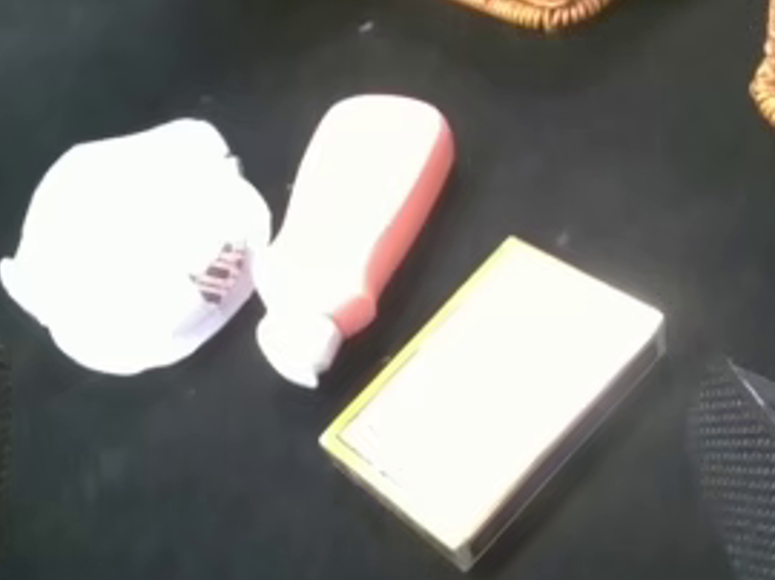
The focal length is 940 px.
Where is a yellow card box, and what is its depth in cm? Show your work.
Location: (532, 351)
Endpoints: (391, 505), (596, 280)
Span in pixels = √((596 - 391)² + (505 - 280)²) = 304 px
Physical span ≈ 9.6 cm
Distance = focal length × physical span / span in pixels = 940 × 9.6 / 304 = 29.7 cm
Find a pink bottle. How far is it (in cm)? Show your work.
Location: (380, 156)
Endpoints: (288, 207), (401, 263)
Span in pixels = √((401 - 288)² + (263 - 207)²) = 126 px
Physical span ≈ 4.7 cm
Distance = focal length × physical span / span in pixels = 940 × 4.7 / 126 = 35.1 cm
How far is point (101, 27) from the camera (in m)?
0.492
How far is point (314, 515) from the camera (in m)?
0.310
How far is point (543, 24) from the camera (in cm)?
37.0
